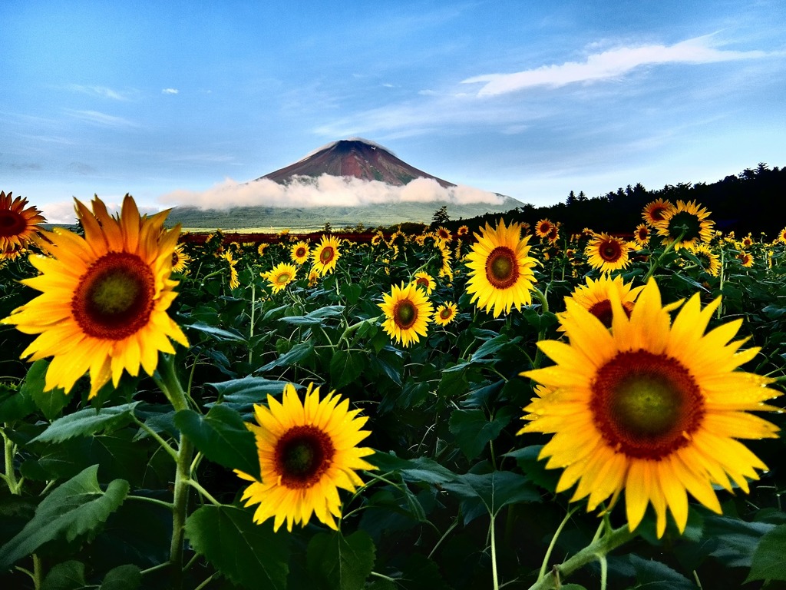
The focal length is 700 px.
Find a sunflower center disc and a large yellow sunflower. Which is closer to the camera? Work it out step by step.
Sunflower center disc: pixel (646, 404), depth ~ 61.7 cm
Large yellow sunflower: pixel (305, 457), depth ~ 81.9 cm
Depths: 61.7 < 81.9
Closer to the camera: sunflower center disc
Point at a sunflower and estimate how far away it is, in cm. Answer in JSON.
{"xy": [651, 406], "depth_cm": 61.7}
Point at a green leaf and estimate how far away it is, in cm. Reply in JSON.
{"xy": [87, 422], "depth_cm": 73.9}
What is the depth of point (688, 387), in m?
0.623
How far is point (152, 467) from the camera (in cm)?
98.3
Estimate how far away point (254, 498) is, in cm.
78.4
